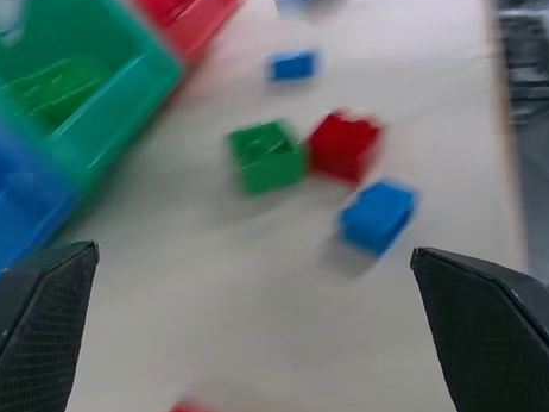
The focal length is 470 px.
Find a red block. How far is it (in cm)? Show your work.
Pixel: (344, 145)
Edge pixels: (311, 134), (376, 156)
Apparent size = sqrt((376 - 311)^2 + (156 - 134)^2) = 69 px
Real size ≈ 3.4 cm
Depth = focal length * real size / apparent size = 470 * 3.4 / 69 = 23.2 cm
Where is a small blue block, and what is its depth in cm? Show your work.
Pixel: (378, 217)
Edge pixels: (357, 198), (400, 232)
Apparent size = sqrt((400 - 357)^2 + (232 - 198)^2) = 55 px
Real size ≈ 2.4 cm
Depth = focal length * real size / apparent size = 470 * 2.4 / 55 = 20.5 cm
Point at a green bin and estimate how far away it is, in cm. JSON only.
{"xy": [84, 77], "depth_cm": 26.2}
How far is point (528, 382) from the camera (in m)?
0.07
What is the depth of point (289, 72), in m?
0.32
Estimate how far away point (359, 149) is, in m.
0.23
